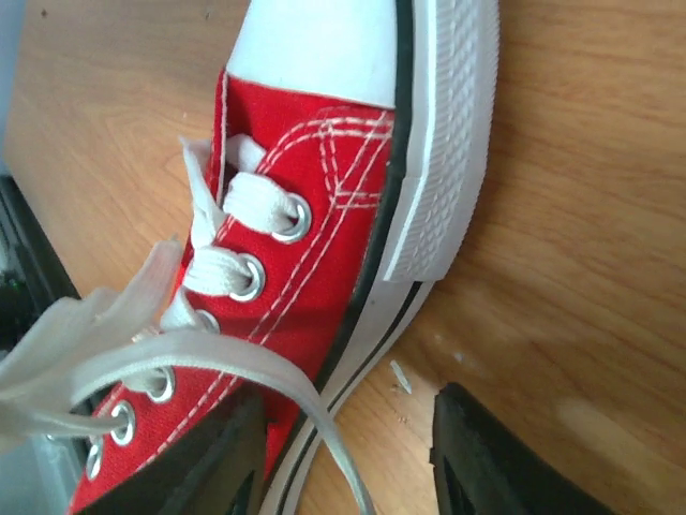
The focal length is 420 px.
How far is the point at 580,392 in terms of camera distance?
89 millimetres

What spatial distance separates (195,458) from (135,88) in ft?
0.862

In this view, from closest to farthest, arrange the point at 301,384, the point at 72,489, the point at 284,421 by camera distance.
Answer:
the point at 301,384
the point at 284,421
the point at 72,489

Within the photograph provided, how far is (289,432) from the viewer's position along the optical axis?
0.105m

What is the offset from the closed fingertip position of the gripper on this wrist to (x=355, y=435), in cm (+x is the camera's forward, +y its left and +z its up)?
(3.4, -0.3, -2.1)

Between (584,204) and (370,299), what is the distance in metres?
0.051

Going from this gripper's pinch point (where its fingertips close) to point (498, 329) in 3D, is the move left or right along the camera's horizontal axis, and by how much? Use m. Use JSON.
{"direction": "right", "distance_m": 0.037}

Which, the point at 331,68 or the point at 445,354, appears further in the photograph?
the point at 445,354

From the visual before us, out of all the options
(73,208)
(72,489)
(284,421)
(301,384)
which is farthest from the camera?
(73,208)

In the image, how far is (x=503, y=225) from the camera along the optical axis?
102 mm

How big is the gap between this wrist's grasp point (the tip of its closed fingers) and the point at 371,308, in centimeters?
2.3

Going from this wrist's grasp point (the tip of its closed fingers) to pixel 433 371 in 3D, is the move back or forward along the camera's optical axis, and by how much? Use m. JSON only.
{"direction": "forward", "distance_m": 0.017}

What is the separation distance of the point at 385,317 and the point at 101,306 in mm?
67

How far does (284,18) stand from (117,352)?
0.258 ft

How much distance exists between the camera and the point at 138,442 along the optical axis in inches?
3.65

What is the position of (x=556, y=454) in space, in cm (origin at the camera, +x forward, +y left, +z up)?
(9.1, -4.7, -4.3)

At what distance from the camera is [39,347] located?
8.7cm

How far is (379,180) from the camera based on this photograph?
0.083 m

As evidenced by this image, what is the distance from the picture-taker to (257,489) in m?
0.092

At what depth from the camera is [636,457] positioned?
3.22 inches

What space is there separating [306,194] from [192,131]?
0.490ft

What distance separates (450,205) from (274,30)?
55 millimetres

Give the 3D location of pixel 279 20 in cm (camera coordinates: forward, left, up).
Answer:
(9.2, 1.4, 5.2)

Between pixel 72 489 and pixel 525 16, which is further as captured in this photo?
pixel 72 489

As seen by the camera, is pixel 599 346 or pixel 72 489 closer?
pixel 599 346

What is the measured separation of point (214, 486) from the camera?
0.063 m

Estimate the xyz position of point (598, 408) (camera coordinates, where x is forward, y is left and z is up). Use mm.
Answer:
(87, -53, -32)
